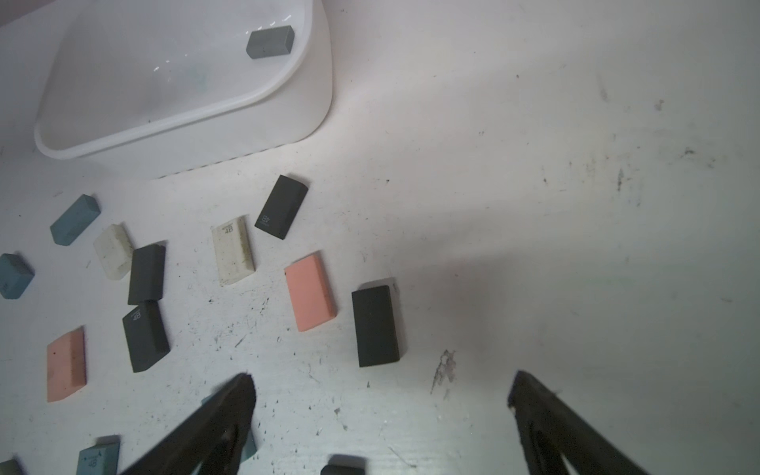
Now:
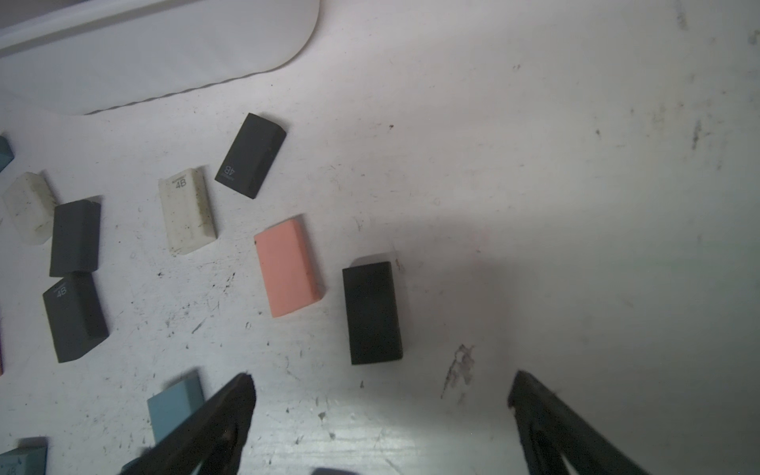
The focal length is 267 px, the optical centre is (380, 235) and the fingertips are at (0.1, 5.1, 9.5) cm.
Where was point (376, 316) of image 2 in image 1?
[378, 328]
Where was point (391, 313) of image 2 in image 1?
[389, 325]
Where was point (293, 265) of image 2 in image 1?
[314, 290]
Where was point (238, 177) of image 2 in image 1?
[272, 223]
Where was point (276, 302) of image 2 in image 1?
[301, 320]
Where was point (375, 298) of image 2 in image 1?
[376, 314]
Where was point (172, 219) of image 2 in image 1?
[222, 257]
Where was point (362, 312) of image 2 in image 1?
[367, 325]
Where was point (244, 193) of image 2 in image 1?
[276, 235]
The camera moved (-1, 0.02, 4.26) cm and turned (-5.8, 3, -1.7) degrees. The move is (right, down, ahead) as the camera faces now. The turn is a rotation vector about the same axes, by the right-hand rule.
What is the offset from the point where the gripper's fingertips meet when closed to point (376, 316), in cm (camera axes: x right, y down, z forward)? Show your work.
Same point in image 1: (378, 328)
Lens distortion: small, but non-square pixels can throw off triangulation
Depth ~ 13.2 cm
Right of the camera ~ -0.2 cm
Down from the camera ~ 3.7 cm
From the fingertips = (right, down, depth) - fingertips = (-0.2, 3.7, 13.2) - (0.1, 5.1, 9.5) = (-0.3, -1.4, 3.7) cm
Is that point where the fingertips would close? no
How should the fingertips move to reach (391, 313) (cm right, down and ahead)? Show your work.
Same point in image 1: (389, 325)
Lens distortion: small
With the camera's turn undone = (389, 325) rotated by (5.8, -3, 1.7) degrees = (373, 296)
Parallax in x = 373 - 391 = -18 px
Pixels from centre = 373 - 380 = -7 px
Depth = (focal length * move right - pixels from centre * move ahead) / parallax = (267 * (-1) - (-7) * 4.26) / (-18) = (-267 - (-29.82)) / (-18) = -237.18 / (-18) = 13.2 cm
Right of the camera ~ 0.5 cm
Down from the camera ~ 3.6 cm
From the fingertips = (right, down, depth) - fingertips = (0.5, 3.6, 13.2) - (0.1, 5.1, 9.5) = (0.4, -1.5, 3.7) cm
Is that point where the fingertips would close? no
